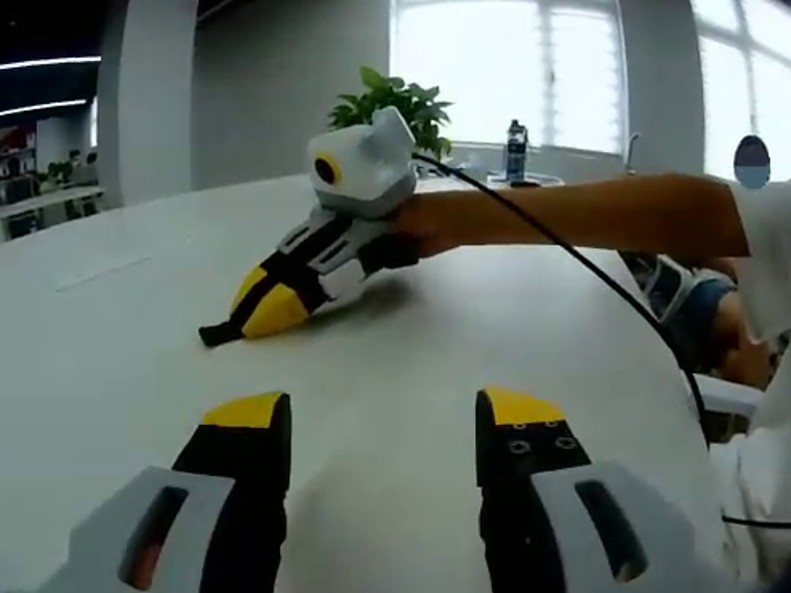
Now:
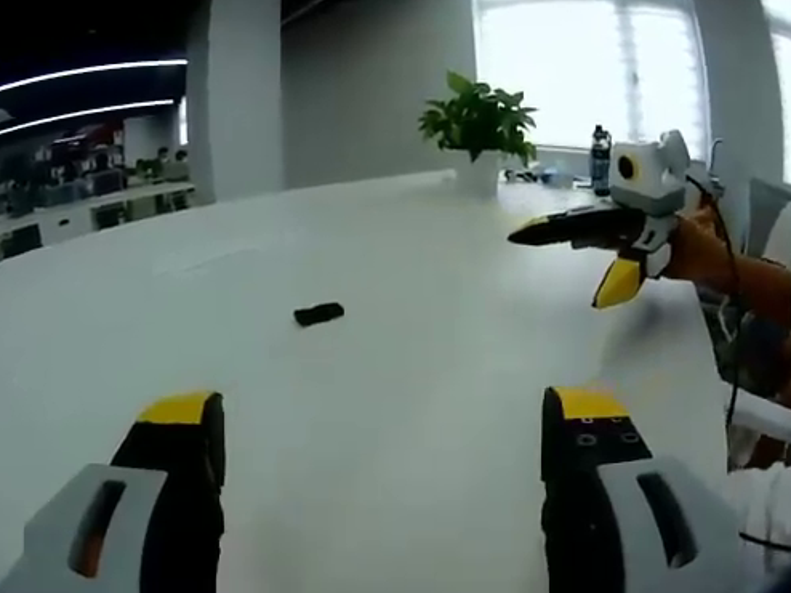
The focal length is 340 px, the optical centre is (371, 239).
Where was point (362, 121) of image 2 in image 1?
[272, 119]
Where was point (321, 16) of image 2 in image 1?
[237, 12]
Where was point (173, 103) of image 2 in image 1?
[86, 103]
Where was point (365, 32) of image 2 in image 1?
[280, 29]
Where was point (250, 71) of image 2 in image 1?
[162, 68]
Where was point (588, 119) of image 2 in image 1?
[503, 115]
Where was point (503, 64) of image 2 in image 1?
[418, 61]
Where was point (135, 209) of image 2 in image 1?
[46, 216]
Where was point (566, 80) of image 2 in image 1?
[481, 78]
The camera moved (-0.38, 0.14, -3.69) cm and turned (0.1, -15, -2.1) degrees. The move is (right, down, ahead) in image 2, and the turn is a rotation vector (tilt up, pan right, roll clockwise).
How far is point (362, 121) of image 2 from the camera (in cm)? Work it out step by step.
In image 1: (272, 119)
Lens distortion: too large to triangulate
Depth by eye ≈ 301.0 cm
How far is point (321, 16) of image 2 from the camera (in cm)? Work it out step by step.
In image 1: (237, 12)
Lens distortion: too large to triangulate
Depth by eye ≈ 305.0 cm
